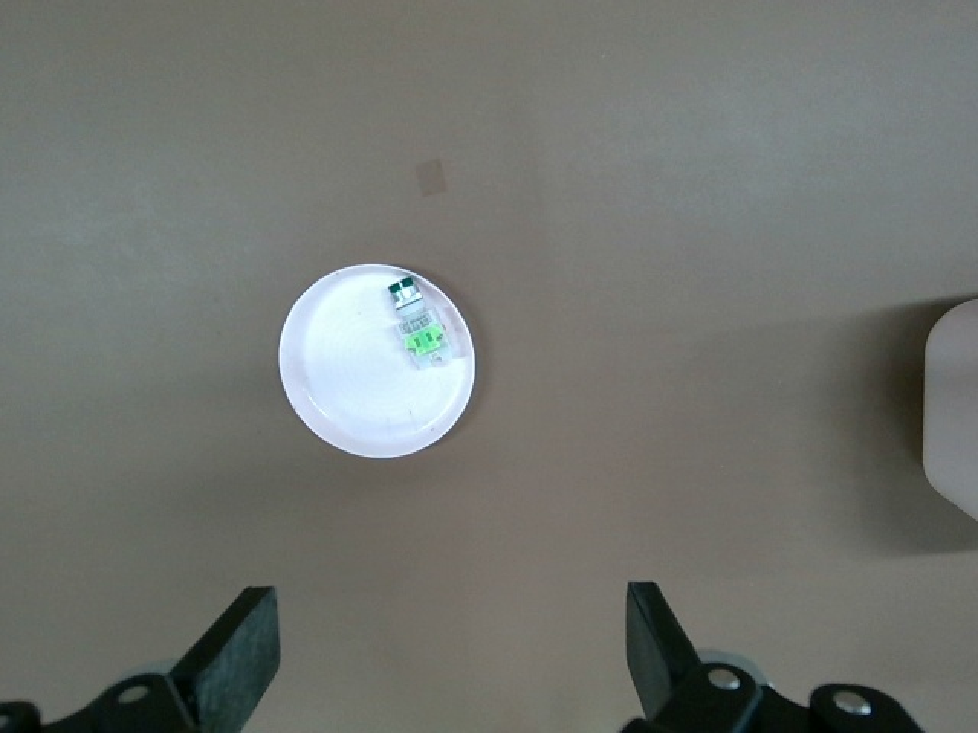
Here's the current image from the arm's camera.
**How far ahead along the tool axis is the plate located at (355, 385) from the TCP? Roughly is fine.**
0.41 m in the pointing direction.

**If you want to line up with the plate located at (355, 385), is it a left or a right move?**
I'm going with left.

